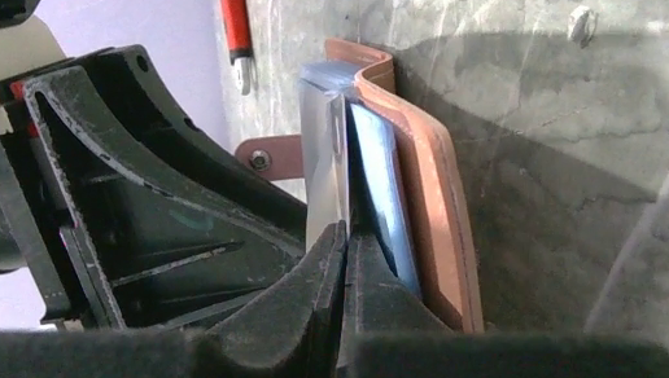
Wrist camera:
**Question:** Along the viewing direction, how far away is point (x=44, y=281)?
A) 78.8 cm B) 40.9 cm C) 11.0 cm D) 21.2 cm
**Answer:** D

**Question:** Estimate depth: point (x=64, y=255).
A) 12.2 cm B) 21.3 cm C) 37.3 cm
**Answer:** B

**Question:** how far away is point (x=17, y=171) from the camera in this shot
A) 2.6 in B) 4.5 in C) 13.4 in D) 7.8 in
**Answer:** D

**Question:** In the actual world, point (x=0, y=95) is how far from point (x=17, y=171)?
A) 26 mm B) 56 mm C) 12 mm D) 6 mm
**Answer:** A

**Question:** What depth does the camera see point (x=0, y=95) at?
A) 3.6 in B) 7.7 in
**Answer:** B

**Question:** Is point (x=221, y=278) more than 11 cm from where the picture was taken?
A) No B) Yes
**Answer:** B

